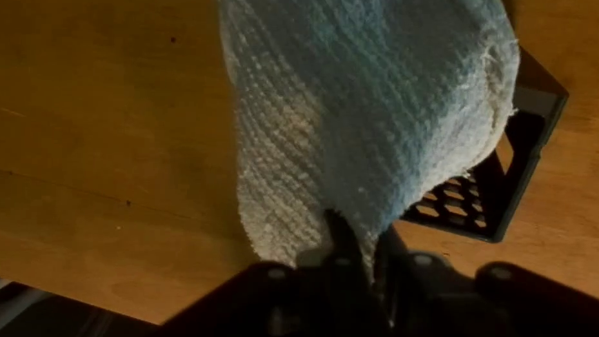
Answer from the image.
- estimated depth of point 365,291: 0.108 metres
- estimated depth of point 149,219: 0.468 metres
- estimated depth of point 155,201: 0.455 metres
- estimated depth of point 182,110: 0.405 metres
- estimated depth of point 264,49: 0.151 metres
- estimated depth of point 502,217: 0.234 metres
